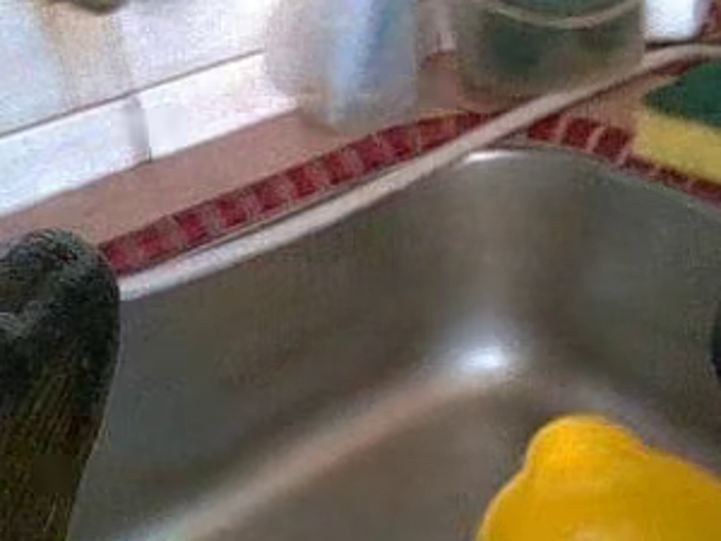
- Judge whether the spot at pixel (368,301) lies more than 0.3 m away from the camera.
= Yes.
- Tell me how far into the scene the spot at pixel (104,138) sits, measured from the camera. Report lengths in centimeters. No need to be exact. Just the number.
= 46
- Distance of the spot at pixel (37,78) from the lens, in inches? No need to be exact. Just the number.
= 17
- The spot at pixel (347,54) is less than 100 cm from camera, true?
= Yes.
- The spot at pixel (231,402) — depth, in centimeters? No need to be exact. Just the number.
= 45
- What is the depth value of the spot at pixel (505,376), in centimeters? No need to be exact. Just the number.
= 51
